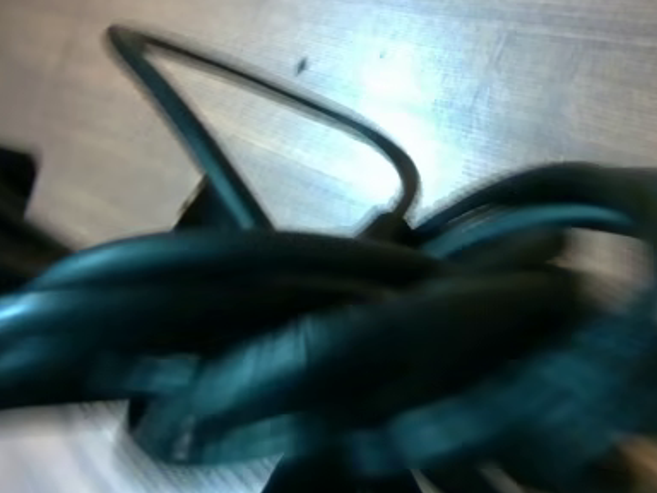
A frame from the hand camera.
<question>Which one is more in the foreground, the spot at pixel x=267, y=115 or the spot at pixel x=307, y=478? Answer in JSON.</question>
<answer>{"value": "spot at pixel x=307, y=478"}</answer>
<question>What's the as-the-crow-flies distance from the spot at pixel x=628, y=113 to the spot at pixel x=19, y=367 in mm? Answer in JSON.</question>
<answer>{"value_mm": 233}</answer>
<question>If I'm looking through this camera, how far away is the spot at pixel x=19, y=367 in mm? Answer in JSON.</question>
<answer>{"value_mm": 83}</answer>
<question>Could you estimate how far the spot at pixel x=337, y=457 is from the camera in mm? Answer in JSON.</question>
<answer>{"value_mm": 74}</answer>
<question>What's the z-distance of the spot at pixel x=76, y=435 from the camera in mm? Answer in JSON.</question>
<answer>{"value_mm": 390}</answer>
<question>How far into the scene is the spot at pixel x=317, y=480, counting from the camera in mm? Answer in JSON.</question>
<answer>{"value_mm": 68}</answer>
